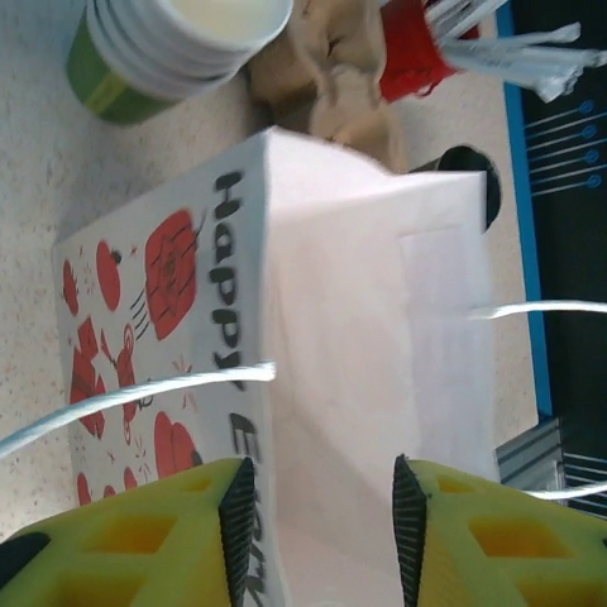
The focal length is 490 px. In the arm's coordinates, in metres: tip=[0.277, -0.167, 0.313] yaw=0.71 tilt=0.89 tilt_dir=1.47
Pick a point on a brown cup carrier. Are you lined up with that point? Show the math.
Brown cup carrier: at (315, 75)
Going straight down, the gripper lands at: (20, 384)
Error right in the picture ≈ 0.167 m
Error up in the picture ≈ 0.232 m
Picture right, in the arm's axes = (cos(yaw), sin(yaw)) = (cos(0.71), sin(0.71)) = (0.758, 0.652)
Picture up, in the arm's axes = (-sin(yaw), cos(yaw)) = (-0.652, 0.758)
Move = error right × picture right + error up × picture up = 0.167 × (0.758, 0.652) + 0.232 × (-0.652, 0.758) = (-0.025, 0.285) m
Goal = tip + move = (0.277, -0.167) + (-0.025, 0.285) = (0.252, 0.118) m
Length of the move = √((-0.025)² + 0.285²) = 0.286 m
Lined up (within 0.02 m)? 0.286 ≥ 0.02, so no
